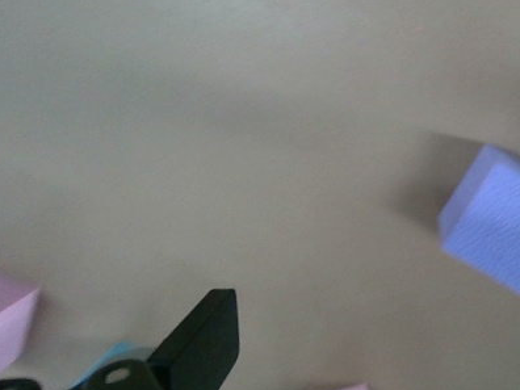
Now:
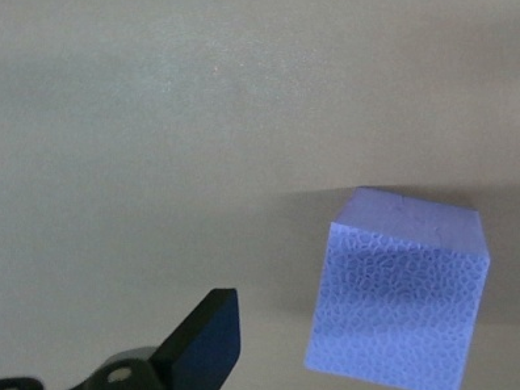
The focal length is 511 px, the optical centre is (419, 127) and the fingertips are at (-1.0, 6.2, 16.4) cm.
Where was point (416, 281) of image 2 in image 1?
out of view
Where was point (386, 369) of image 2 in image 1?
[494, 266]
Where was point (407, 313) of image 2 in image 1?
out of view
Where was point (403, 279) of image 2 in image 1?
out of view
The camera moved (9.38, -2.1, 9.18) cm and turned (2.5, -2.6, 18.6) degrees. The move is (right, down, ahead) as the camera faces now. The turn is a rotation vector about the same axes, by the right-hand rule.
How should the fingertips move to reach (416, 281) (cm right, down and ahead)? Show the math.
Same point in image 1: out of view, so can't triangulate
Estimated depth ≈ 19.0 cm
Right of the camera = (x - centre x) * depth / focal length = (416 - 419) * 19.0 / 511 = -0.1 cm
Down from the camera = (y - centre y) * depth / focal length = (281 - 127) * 19.0 / 511 = 5.7 cm
Offset = (right, down, depth) - fingertips = (-0.1, 5.7, 19.0) - (-1.0, 6.2, 16.4) = (0.9, -0.5, 2.6) cm
Between the fingers? no
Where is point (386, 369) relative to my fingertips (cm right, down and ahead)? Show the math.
Same point in image 1: (494, 266)
Lens distortion: small
Corrected for the turn = (494, 266) rotated by (-2.5, 2.6, -18.6) degrees = (564, 256)
Shift in x = 564 - 386 = 178 px
Pixels from centre = 564 - 419 = 145 px
Depth = (focal length * move right - pixels from centre * move ahead) / shift = (511 * 9.38 - 145 * 9.18) / 178 = (4793.18 - 1331.1) / 178 = 3462.08 / 178 = 19.4 cm
Right of the camera = (x - centre x) * depth / focal length = (386 - 419) * 19.4 / 511 = -1.3 cm
Down from the camera = (y - centre y) * depth / focal length = (369 - 127) * 19.4 / 511 = 9.2 cm
Offset = (right, down, depth) - fingertips = (-1.3, 9.2, 19.4) - (-1.0, 6.2, 16.4) = (-0.3, 3.0, 3.0) cm
Between the fingers? no
